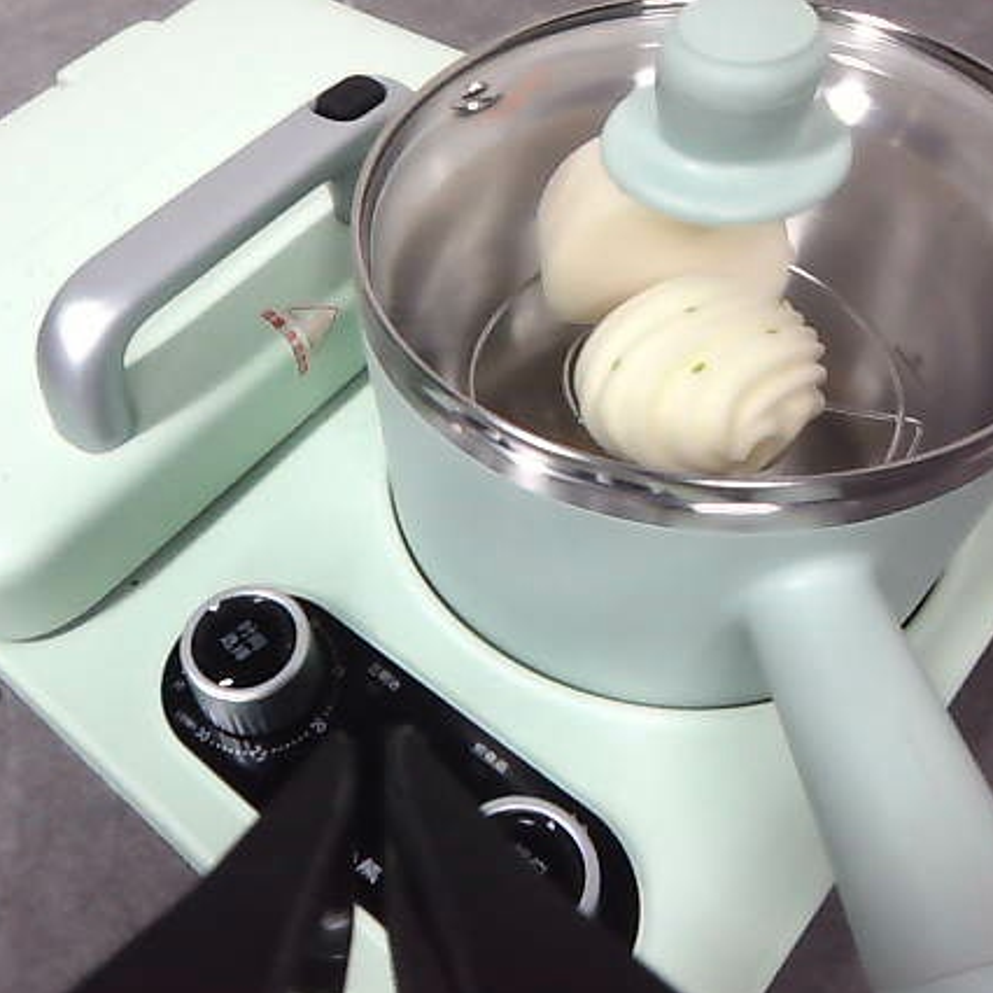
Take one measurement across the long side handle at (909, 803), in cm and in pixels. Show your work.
Real size ≈ 2.8 cm
Edge pixels: (826, 845), (978, 769)
Size in the image = sqrt((978 - 826)^2 + (845 - 769)^2) = 170 px
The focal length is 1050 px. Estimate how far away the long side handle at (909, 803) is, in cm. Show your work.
Depth = focal length * real size / size in the image = 1050 * 2.8 / 170 = 17.3 cm
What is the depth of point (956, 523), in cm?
21.2
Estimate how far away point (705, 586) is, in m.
0.210
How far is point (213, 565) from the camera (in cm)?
29.7
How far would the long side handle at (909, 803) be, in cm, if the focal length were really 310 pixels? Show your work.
Depth = focal length * real size / size in the image = 310 * 2.8 / 170 = 5.1 cm
